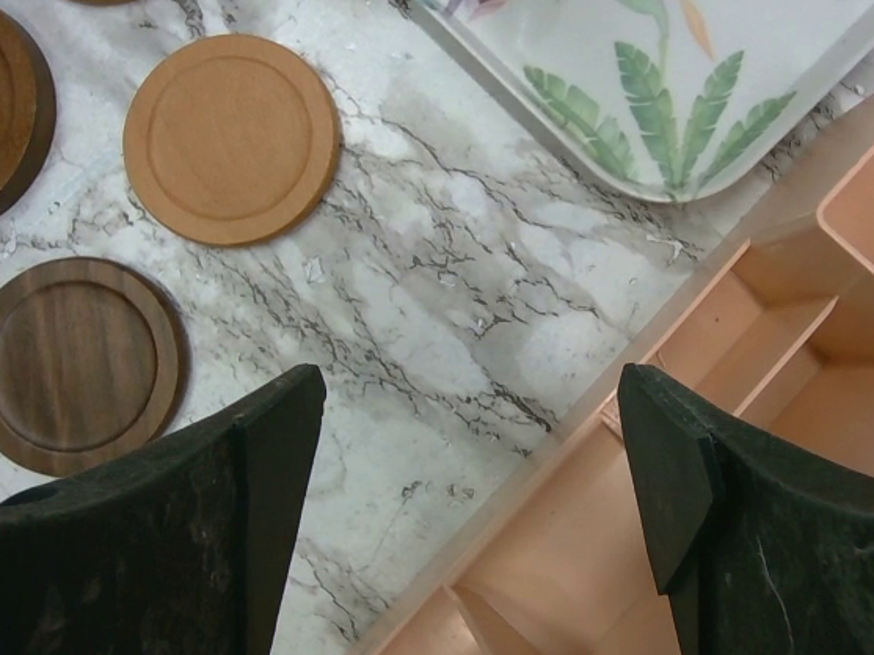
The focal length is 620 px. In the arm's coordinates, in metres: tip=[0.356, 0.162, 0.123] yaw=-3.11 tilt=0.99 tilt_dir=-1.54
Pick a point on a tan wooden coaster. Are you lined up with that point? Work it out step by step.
Tan wooden coaster: at (233, 135)
Going straight down, the gripper lands at: (478, 371)
Offset right in the image: about -0.102 m
Offset up in the image: about 0.098 m
Image right, in the arm's axes = (cos(yaw), sin(yaw)) = (cos(-3.11), sin(-3.11)) = (-1.000, -0.032)
Image up, in the arm's axes = (-sin(yaw), cos(yaw)) = (0.032, -1.000)
Move = offset right * image right + offset up * image up = -0.102 * (-1.000, -0.032) + 0.098 * (0.032, -1.000) = (0.105, -0.095) m
Goal = tip + move = (0.356, 0.162) + (0.105, -0.095) = (0.461, 0.067) m
Distance to move = sqrt(0.105^2 + (-0.095)^2) = 0.142 m
Lined up (within 0.02 m)? 0.142 >= 0.02, so no
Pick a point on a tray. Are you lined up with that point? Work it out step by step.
Tray: at (658, 49)
Going straight down, the gripper lands at: (478, 371)
Offset right in the image: about 0.077 m
Offset up in the image: about 0.135 m
Image right, in the arm's axes = (cos(yaw), sin(yaw)) = (cos(-3.11), sin(-3.11)) = (-1.000, -0.032)
Image up, in the arm's axes = (-sin(yaw), cos(yaw)) = (0.032, -1.000)
Move = offset right * image right + offset up * image up = 0.077 * (-1.000, -0.032) + 0.135 * (0.032, -1.000) = (-0.073, -0.137) m
Goal = tip + move = (0.356, 0.162) + (-0.073, -0.137) = (0.283, 0.025) m
Distance to move = sqrt((-0.073)^2 + (-0.137)^2) = 0.155 m
Lined up (within 0.02 m)? 0.155 >= 0.02, so no
